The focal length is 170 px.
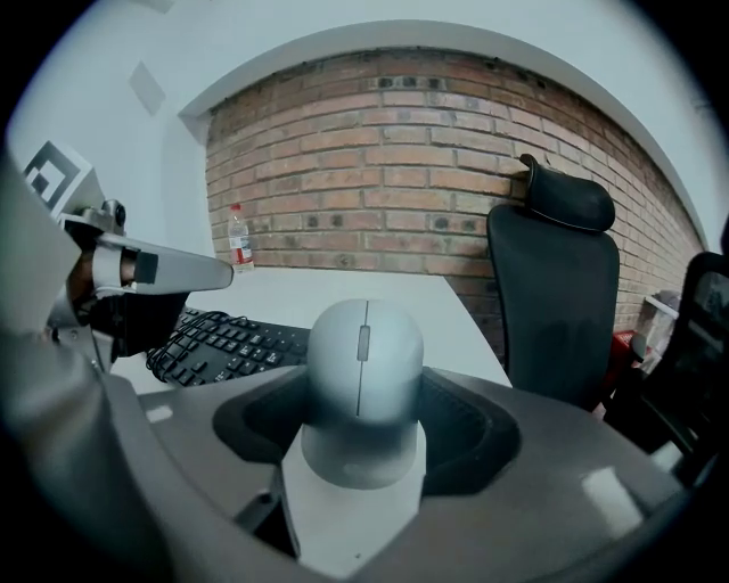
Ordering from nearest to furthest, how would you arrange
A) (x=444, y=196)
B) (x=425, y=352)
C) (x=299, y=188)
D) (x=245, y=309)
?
(x=425, y=352) < (x=245, y=309) < (x=444, y=196) < (x=299, y=188)

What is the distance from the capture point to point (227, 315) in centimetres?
21.9

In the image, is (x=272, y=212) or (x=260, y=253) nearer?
(x=272, y=212)

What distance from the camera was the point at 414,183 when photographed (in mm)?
398

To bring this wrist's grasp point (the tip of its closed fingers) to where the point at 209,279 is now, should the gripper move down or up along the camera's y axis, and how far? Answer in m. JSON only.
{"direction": "up", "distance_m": 0.059}

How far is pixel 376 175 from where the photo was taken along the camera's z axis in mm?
408

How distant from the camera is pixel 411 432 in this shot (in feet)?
0.249

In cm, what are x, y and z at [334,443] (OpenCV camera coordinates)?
(-1.5, 7.7, 6.7)

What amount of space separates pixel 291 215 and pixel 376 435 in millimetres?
565

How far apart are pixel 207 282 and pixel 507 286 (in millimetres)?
421

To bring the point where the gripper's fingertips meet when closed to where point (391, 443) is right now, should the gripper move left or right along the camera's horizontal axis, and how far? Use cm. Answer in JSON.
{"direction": "right", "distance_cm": 2.0}

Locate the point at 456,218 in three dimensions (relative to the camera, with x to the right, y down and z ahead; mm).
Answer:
(240, -185, 407)

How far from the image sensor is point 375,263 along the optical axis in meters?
0.496

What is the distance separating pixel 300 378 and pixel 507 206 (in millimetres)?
445

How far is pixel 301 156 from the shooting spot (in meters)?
0.417

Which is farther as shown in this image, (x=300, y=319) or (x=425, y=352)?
(x=300, y=319)

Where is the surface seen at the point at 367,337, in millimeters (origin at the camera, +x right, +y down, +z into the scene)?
(1, 24, 82)

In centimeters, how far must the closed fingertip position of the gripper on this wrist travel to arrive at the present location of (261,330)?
14.6

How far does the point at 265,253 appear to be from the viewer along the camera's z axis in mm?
553

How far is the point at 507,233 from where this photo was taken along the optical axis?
10.82 inches

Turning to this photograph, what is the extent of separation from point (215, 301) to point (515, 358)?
651 mm

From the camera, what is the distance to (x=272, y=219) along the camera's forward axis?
1.649ft

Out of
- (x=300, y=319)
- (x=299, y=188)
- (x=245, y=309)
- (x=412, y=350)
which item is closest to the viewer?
(x=412, y=350)

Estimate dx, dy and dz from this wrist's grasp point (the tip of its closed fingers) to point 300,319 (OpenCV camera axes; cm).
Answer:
(-10.2, 0.0, 16.9)

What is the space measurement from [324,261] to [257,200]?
31.3cm

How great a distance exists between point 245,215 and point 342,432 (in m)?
0.690
